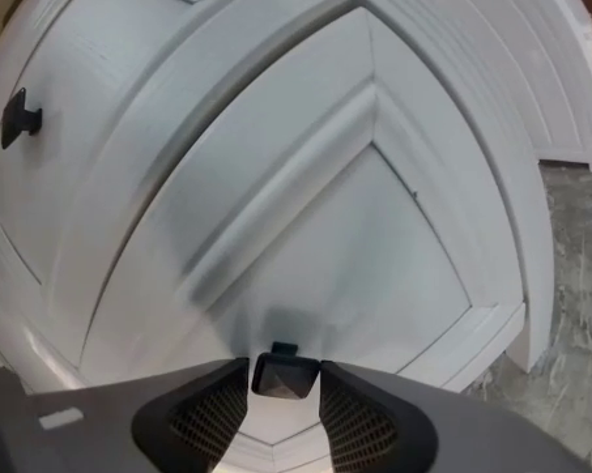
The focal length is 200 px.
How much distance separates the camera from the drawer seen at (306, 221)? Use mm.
The depth is 98 millimetres.
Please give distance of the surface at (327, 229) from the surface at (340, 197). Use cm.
My estimate is 1.7 centimetres.
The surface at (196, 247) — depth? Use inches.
Around 3.5 inches.
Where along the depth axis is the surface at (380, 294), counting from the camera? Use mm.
The depth is 105 millimetres.
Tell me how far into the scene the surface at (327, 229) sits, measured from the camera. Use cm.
Close to 9.9 centimetres.
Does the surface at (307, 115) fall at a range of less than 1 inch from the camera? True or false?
false
